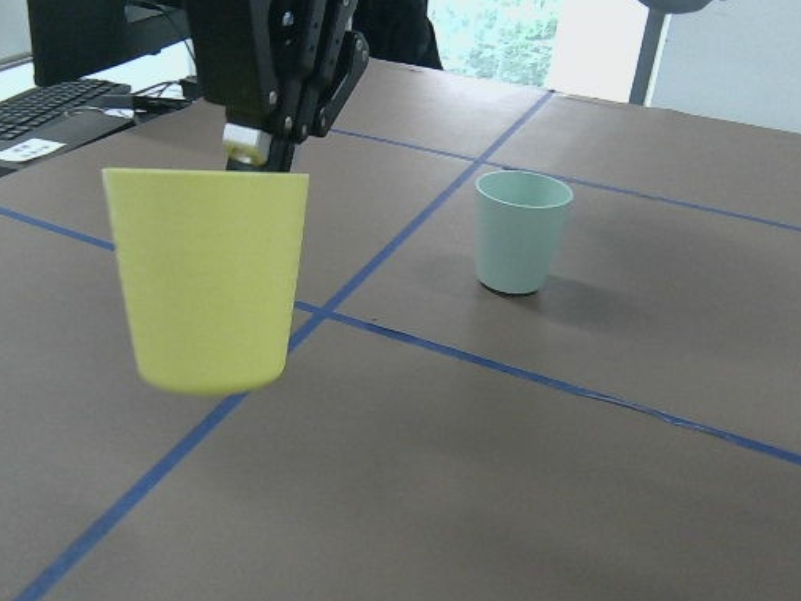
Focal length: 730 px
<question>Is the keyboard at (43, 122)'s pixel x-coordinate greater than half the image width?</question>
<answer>no</answer>
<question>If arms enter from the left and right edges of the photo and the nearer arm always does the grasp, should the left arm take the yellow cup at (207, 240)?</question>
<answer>yes</answer>
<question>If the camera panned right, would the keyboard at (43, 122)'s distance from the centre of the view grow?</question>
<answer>yes</answer>
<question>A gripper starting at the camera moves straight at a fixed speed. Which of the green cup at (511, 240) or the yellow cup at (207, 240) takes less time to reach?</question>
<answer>the yellow cup</answer>
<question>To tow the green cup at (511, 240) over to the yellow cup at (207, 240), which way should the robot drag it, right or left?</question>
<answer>left</answer>
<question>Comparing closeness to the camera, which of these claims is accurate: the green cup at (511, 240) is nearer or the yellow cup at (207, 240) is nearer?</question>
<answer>the yellow cup is nearer</answer>
